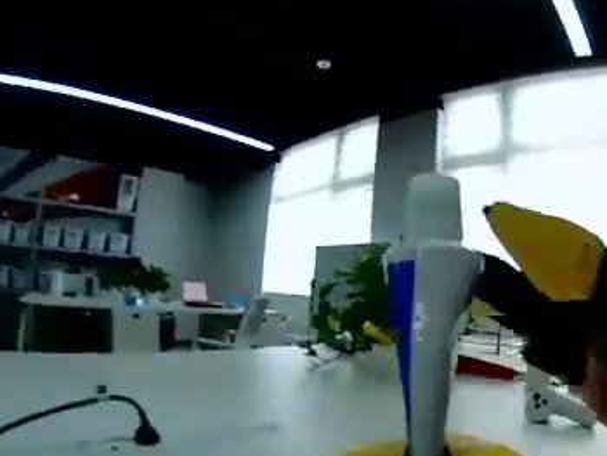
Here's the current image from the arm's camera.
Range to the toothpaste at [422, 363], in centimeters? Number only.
7.8
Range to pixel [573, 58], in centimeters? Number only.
194.2
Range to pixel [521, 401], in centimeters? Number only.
57.6
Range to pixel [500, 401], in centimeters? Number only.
59.1
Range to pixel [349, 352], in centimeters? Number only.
116.0
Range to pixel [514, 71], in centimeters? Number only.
231.3
